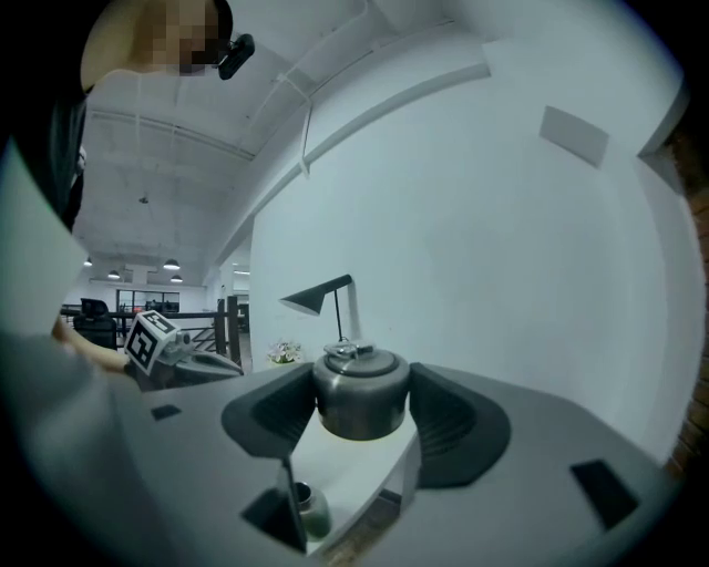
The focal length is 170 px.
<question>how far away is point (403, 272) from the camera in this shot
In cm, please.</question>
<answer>Point (403, 272) sits about 58.1 centimetres away.</answer>
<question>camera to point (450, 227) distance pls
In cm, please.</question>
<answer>The camera is 48.6 centimetres from point (450, 227).</answer>
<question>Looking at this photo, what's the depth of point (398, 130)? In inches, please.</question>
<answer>Point (398, 130) sits about 24.6 inches away.</answer>
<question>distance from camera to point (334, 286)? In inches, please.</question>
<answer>I'd say 26.0 inches.</answer>
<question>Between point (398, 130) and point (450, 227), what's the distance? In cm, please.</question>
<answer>Close to 58.2 centimetres.</answer>
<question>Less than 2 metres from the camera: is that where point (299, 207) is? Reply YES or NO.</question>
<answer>YES.</answer>
